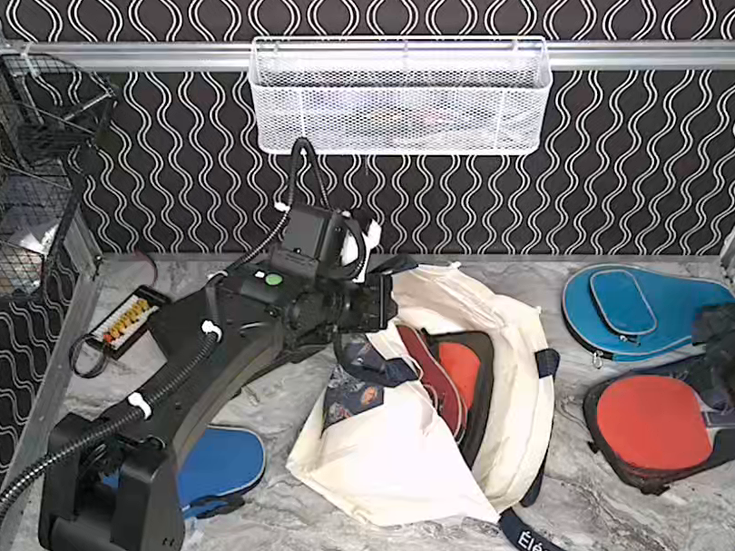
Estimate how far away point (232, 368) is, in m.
0.575
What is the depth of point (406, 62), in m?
0.939
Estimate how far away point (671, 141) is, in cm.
108.6
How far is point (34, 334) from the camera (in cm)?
109.1
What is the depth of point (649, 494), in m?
0.942
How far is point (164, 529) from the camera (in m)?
0.507
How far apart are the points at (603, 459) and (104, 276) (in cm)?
90.4
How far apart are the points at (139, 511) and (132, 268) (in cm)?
82.9
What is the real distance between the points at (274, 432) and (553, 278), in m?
0.563
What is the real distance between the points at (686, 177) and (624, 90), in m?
0.218
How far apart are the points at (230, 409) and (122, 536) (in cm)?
55.3
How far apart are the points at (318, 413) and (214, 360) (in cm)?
40.7
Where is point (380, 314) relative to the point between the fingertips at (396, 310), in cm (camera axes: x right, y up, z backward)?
-2.1, -0.7, 11.0
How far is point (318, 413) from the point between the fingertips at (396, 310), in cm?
19.3
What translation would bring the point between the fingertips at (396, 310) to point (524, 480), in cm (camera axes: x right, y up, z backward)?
15.9, -21.2, 3.5
